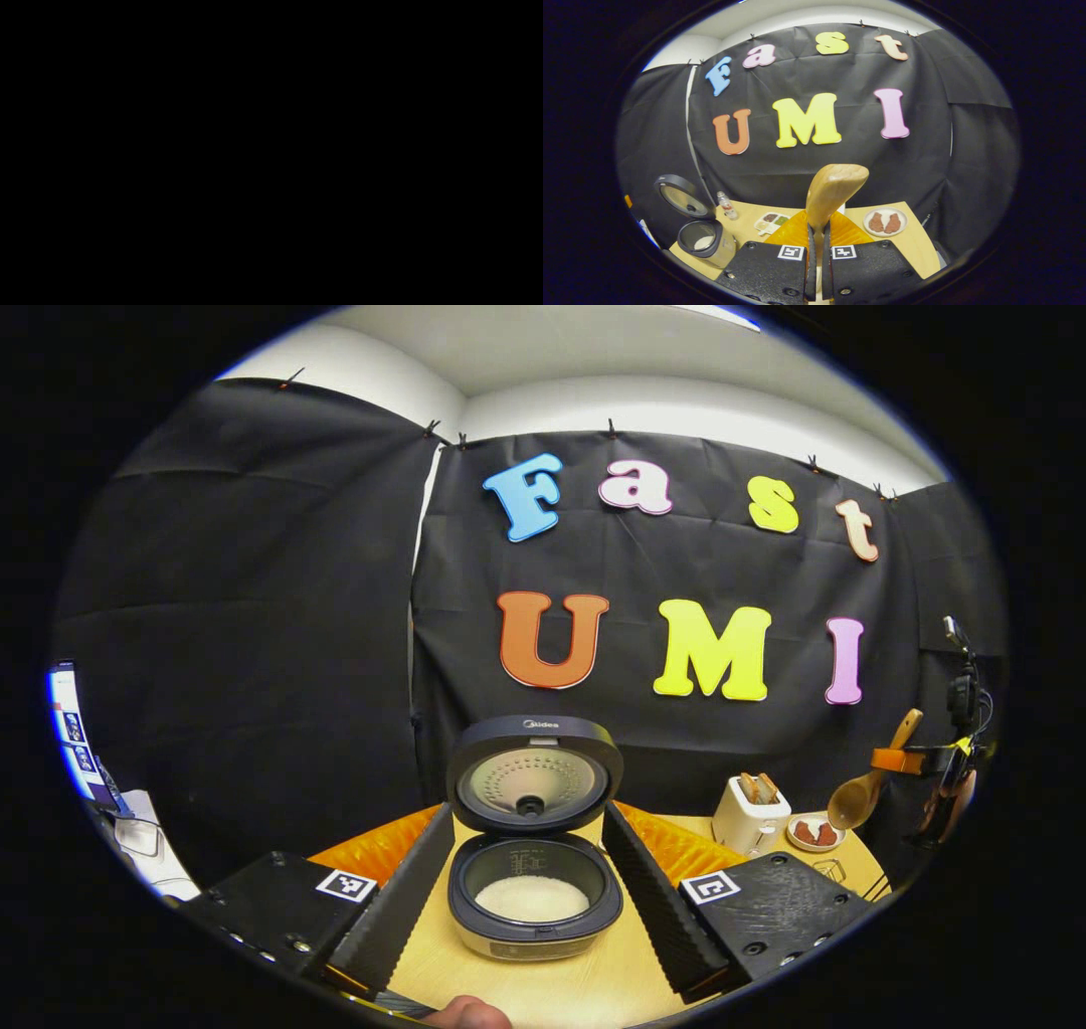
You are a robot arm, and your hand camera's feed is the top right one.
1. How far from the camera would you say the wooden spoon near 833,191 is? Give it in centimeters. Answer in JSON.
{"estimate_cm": 8.4}
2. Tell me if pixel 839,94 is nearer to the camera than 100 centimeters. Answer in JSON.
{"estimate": true}
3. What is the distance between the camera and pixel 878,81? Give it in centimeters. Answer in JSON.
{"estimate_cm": 59.2}
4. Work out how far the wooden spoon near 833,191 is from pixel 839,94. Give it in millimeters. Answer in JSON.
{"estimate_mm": 693}
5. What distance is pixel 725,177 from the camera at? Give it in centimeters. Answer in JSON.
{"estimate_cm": 81.2}
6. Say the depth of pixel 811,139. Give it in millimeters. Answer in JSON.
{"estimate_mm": 710}
